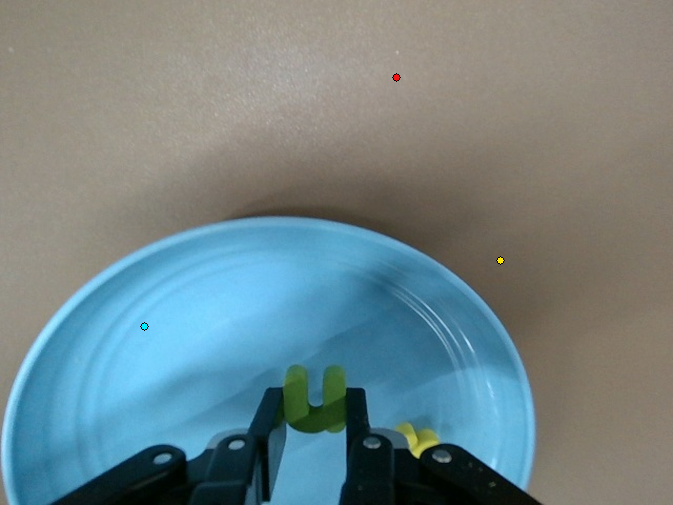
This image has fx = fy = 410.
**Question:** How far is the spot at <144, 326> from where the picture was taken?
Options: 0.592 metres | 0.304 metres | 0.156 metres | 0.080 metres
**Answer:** 0.156 metres

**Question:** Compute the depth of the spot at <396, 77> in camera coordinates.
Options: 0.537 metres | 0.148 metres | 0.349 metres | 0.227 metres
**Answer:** 0.148 metres

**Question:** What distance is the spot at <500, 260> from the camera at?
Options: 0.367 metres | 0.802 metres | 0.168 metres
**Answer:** 0.168 metres

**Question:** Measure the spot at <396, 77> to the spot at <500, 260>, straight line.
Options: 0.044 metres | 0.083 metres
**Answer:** 0.083 metres

